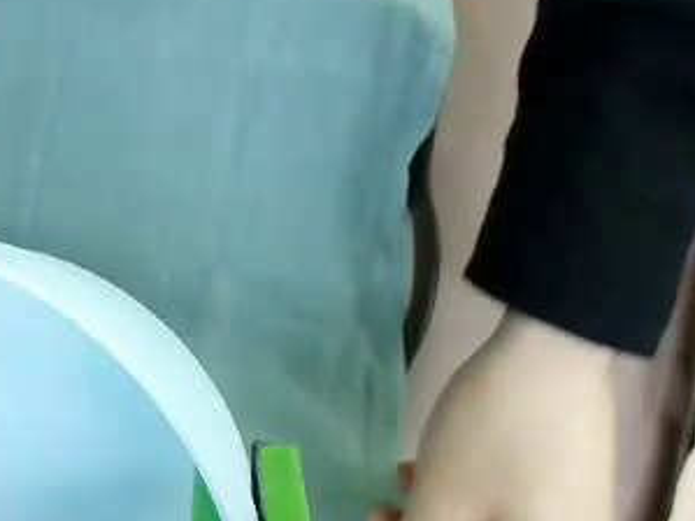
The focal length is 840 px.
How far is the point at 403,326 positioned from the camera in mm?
426

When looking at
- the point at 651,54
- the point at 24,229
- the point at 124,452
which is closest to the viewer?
the point at 124,452

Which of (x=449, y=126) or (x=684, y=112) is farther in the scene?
(x=449, y=126)

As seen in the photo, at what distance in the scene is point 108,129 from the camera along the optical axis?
1.378 feet

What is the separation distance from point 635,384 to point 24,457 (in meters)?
0.39

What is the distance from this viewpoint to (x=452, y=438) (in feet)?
0.95

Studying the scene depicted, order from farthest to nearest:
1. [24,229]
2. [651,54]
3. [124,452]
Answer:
[24,229], [651,54], [124,452]

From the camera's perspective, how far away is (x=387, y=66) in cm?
43.0

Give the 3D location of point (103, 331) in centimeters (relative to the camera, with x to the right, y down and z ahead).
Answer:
(-3.6, 1.0, 11.9)

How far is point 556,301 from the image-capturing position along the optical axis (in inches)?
10.79

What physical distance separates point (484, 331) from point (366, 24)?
0.17 metres

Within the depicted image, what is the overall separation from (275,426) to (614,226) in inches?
8.75

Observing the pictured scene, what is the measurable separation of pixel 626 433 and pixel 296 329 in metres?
0.20

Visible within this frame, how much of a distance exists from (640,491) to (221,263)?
0.28 meters

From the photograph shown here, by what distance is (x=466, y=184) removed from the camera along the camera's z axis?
1.477 feet

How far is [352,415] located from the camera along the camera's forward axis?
0.43 metres

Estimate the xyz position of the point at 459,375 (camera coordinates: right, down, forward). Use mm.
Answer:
(40, 41, 298)

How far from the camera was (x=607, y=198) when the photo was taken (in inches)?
10.50

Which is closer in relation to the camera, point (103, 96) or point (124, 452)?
point (124, 452)

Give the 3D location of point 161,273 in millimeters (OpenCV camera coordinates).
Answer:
(-94, 6, 421)

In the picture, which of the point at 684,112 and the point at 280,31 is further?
the point at 280,31

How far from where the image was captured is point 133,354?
0.12 meters

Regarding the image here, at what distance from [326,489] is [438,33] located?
23.8 cm
